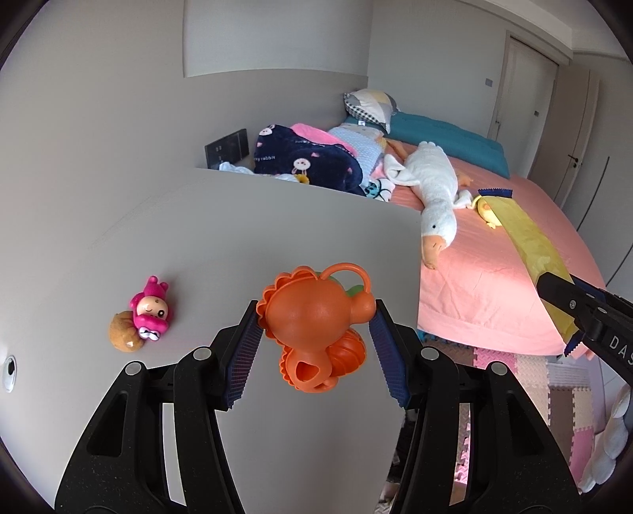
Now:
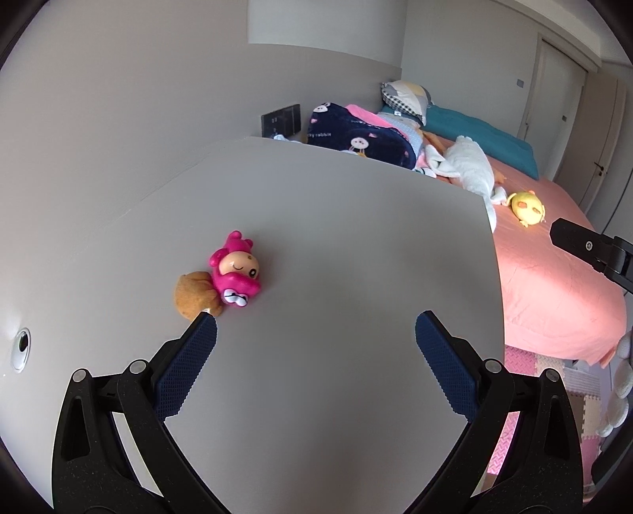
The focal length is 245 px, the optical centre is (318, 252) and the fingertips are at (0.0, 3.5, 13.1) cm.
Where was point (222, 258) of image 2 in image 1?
[138, 301]
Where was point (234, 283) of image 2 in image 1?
[145, 323]
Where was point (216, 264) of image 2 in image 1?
[134, 306]
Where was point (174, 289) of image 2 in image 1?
[109, 326]
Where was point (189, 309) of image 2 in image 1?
[117, 342]
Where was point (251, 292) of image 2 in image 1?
[160, 329]
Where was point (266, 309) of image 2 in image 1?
[176, 342]
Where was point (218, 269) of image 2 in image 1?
[136, 311]
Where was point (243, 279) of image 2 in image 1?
[151, 319]
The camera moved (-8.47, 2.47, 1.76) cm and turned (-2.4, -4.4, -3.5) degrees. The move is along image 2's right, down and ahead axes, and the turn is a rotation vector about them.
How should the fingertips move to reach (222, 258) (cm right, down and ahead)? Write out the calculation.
Same point in image 1: (138, 301)
Lens distortion: too large to triangulate
Depth ≈ 18.2 cm
Right of the camera ≈ -7.5 cm
Down from the camera ≈ 0.5 cm
From the fingertips = (right, down, depth) − fingertips = (-7.5, 0.5, 18.2) − (0.0, 3.5, 13.1) = (-7.5, -3.0, 5.1) cm
Between the fingers? no
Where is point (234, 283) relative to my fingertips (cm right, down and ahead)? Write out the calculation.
Same point in image 1: (145, 323)
Lens distortion: too large to triangulate
Depth ≈ 17.0 cm
Right of the camera ≈ -6.1 cm
Down from the camera ≈ 2.3 cm
From the fingertips = (right, down, depth) − fingertips = (-6.1, 2.3, 17.0) − (0.0, 3.5, 13.1) = (-6.1, -1.2, 3.9) cm
Between the fingers? no
